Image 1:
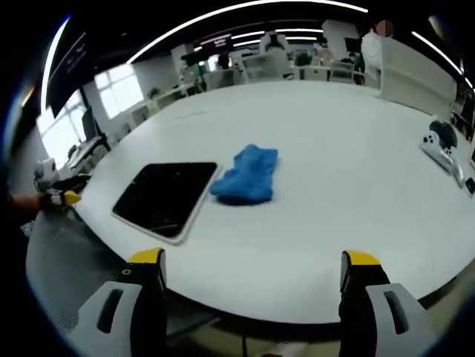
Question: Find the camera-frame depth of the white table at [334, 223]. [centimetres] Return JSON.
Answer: {"result_cm": 15.9}

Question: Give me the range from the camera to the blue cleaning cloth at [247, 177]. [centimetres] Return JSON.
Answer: {"result_cm": 20.8}

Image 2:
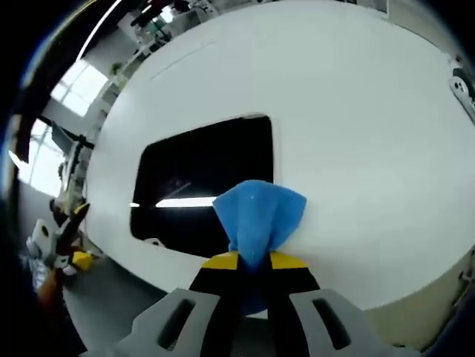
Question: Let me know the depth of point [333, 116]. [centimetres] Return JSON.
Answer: {"result_cm": 14.3}

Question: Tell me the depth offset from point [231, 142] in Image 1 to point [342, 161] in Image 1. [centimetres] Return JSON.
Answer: {"result_cm": -10.7}

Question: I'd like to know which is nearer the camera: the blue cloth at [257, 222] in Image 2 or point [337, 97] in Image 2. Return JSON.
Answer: {"result": "blue cloth at [257, 222] in Image 2"}

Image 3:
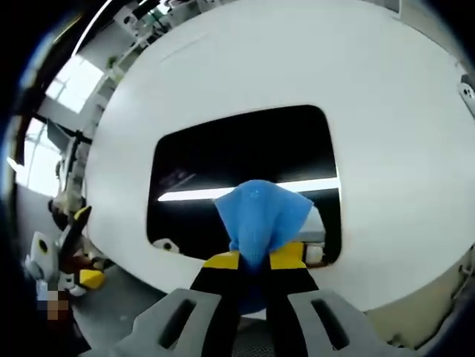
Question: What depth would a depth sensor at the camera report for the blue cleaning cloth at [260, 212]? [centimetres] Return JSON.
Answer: {"result_cm": 10.1}

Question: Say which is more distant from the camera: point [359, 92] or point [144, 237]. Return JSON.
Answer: {"result": "point [144, 237]"}

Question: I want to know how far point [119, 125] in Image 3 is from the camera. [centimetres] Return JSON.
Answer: {"result_cm": 31.5}

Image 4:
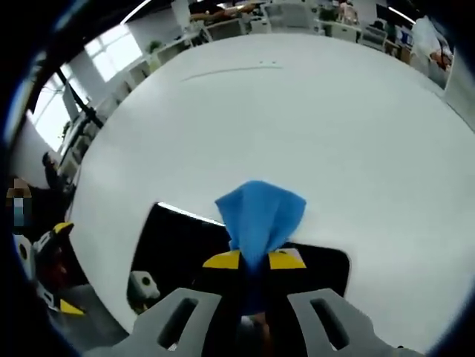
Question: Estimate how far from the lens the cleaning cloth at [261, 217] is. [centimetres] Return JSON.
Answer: {"result_cm": 10.7}

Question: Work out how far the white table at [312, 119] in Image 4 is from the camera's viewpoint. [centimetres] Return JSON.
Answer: {"result_cm": 19.3}

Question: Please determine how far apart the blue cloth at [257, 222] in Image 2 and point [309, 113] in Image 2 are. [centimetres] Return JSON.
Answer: {"result_cm": 13.2}

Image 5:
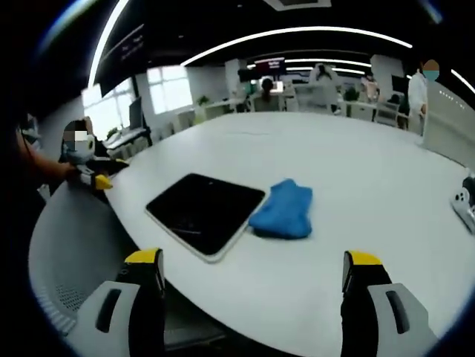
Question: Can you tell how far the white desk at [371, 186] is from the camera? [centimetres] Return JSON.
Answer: {"result_cm": 25.6}

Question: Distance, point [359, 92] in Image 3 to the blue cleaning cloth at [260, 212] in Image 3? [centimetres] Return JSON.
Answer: {"result_cm": 18.3}

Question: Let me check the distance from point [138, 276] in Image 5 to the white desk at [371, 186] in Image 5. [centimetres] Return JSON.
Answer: {"result_cm": 38.5}

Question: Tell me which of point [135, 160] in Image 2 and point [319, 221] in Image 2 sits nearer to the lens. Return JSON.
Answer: {"result": "point [319, 221] in Image 2"}

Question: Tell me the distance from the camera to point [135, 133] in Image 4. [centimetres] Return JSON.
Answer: {"result_cm": 29.0}

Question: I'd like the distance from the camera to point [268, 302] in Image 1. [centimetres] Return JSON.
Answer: {"result_cm": 11.5}

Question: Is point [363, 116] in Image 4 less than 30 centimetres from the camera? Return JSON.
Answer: {"result": true}

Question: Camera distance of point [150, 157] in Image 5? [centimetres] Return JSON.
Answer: {"result_cm": 63.3}

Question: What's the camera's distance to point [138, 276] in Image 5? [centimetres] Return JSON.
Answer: {"result_cm": 6.2}

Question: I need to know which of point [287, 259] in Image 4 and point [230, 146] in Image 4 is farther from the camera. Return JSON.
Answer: {"result": "point [230, 146] in Image 4"}

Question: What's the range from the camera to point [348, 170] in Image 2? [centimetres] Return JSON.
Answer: {"result_cm": 12.4}

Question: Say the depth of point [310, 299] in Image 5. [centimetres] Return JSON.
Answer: {"result_cm": 12.4}

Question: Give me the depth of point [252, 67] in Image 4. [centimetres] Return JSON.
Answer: {"result_cm": 31.5}

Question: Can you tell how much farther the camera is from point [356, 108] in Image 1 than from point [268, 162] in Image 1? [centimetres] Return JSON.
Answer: {"result_cm": 16.7}

